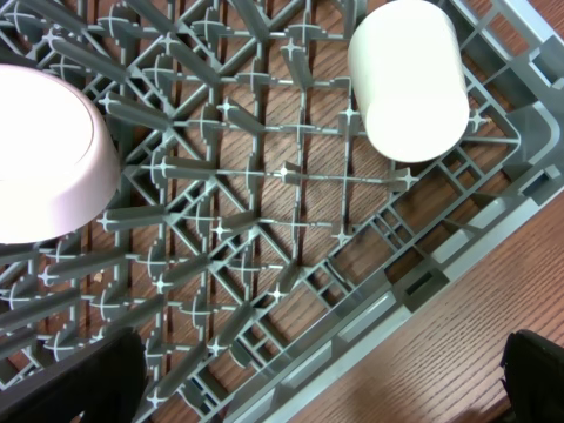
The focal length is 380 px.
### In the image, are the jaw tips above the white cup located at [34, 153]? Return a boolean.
false

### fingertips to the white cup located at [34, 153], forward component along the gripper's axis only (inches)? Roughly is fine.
6 inches

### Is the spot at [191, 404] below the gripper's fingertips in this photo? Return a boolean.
true

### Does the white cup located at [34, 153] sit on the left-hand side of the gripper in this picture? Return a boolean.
true

